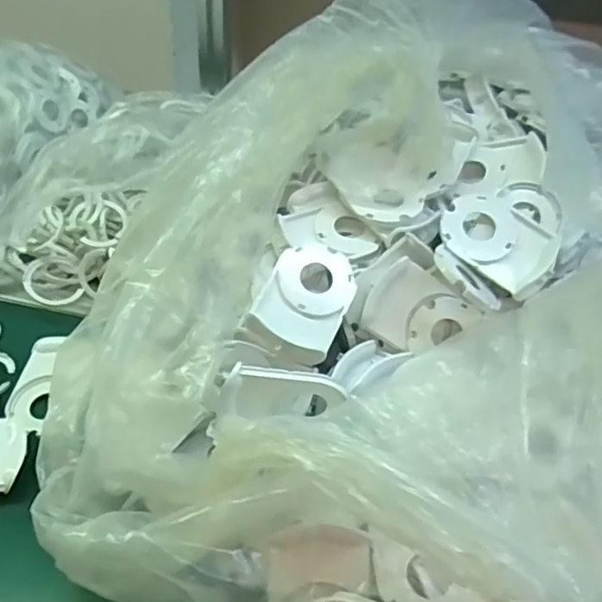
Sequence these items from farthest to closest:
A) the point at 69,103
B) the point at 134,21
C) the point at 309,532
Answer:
the point at 134,21 > the point at 69,103 > the point at 309,532

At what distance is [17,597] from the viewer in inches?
13.41

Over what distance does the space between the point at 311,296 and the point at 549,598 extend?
223 millimetres

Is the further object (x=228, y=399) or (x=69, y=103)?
(x=69, y=103)

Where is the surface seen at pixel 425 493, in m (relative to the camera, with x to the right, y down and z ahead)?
(0.056, 0.087, 0.258)

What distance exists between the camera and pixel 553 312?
1.237 ft

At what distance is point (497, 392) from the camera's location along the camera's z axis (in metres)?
0.321

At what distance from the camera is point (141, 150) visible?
1.780ft

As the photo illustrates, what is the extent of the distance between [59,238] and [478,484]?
0.420m

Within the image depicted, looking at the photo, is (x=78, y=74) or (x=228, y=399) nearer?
(x=228, y=399)

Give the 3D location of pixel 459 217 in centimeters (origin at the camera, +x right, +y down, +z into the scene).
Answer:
(11.3, -6.0, 41.0)

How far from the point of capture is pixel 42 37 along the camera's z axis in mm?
1893

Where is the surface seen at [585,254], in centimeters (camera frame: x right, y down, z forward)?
(21.1, -3.4, 42.6)

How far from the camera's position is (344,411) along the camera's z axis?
1.063 feet

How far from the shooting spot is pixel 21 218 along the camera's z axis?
1.669 ft

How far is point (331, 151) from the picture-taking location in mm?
457

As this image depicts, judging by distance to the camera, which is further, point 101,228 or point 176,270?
point 101,228

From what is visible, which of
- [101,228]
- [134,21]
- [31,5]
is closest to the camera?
[101,228]

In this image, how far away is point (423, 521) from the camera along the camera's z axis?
0.833ft

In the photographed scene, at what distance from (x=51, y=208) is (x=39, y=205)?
10 mm

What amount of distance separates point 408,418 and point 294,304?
115mm

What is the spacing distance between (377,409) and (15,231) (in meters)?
0.370

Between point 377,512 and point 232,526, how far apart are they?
92mm
